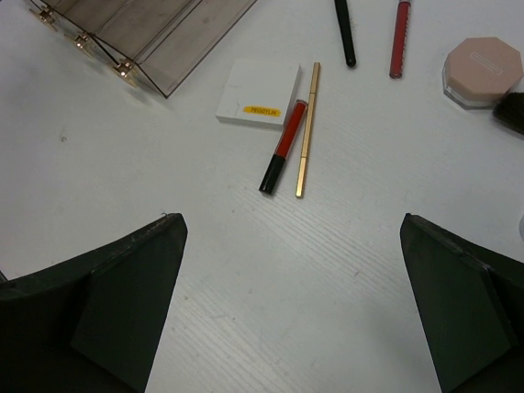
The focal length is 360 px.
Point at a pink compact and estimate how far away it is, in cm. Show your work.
Pixel: (482, 70)
Endpoints: (460, 105), (501, 40)
Apparent size = sqrt((501 - 460)^2 + (105 - 40)^2) = 77 px
Physical size ≈ 6.9 cm
Distance from the camera = focal length * physical size / apparent size = 360 * 6.9 / 77 = 32.3 cm
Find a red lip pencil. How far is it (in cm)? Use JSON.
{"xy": [400, 35], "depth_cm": 37.6}
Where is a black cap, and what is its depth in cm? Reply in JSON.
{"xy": [273, 174], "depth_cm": 34.2}
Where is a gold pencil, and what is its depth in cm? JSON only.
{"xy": [307, 131], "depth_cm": 35.8}
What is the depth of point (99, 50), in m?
0.413
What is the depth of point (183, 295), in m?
0.324
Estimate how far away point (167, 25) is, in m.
0.452
